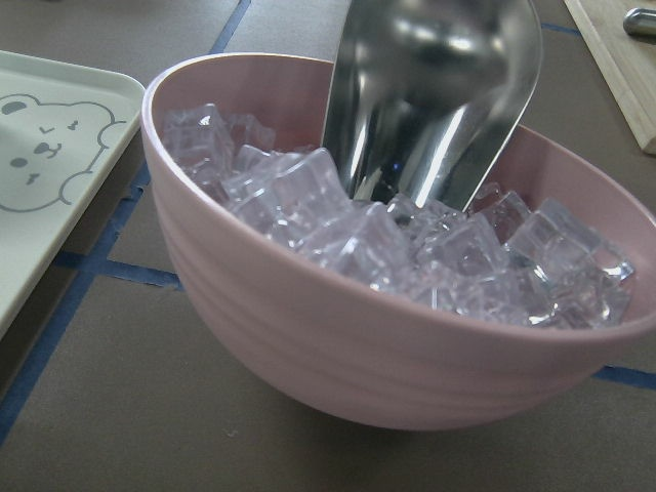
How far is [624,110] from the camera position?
0.409 m

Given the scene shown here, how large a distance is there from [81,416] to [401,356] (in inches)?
6.35

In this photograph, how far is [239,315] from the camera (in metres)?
0.133

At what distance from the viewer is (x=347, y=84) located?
0.224 meters

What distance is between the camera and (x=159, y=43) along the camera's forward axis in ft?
1.269

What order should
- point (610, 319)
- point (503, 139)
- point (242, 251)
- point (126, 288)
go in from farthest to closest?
point (126, 288)
point (503, 139)
point (610, 319)
point (242, 251)

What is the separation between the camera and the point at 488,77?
0.731ft

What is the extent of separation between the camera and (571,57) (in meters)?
0.460

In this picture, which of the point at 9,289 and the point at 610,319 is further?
the point at 9,289

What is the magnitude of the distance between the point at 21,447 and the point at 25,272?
0.089 meters

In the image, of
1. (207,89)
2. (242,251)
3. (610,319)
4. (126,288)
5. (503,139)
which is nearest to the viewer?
(242,251)

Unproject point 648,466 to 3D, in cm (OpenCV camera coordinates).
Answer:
(15.1, 10.3, 22.4)

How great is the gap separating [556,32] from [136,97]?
417 mm

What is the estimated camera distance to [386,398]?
13.0 centimetres

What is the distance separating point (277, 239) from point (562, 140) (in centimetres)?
29.3

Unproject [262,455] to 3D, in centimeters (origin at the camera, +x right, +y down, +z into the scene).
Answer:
(-2.8, 8.9, 20.6)

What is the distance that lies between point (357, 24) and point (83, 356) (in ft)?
0.655

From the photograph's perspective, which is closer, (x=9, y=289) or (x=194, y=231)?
(x=194, y=231)

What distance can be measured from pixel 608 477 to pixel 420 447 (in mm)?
89

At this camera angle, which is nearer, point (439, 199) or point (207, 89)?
point (207, 89)

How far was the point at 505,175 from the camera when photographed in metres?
0.237

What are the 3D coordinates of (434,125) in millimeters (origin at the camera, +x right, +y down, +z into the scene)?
(50, -59, 226)

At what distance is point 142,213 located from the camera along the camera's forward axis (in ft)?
0.910
